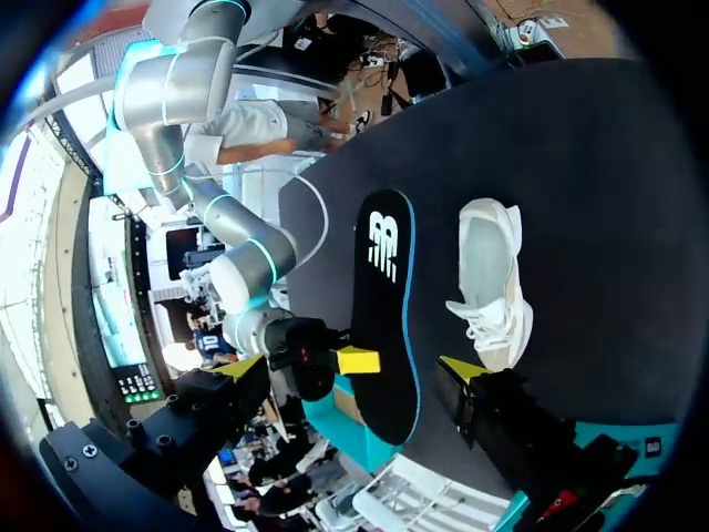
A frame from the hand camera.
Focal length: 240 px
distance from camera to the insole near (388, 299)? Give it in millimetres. 196 millimetres
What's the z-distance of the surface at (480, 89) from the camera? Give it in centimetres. 29.1 centimetres
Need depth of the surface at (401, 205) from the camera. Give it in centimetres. 18.5 centimetres
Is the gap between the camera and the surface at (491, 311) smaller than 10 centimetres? no
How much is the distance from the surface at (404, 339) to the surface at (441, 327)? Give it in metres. 0.311 metres
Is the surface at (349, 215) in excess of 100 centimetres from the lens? no
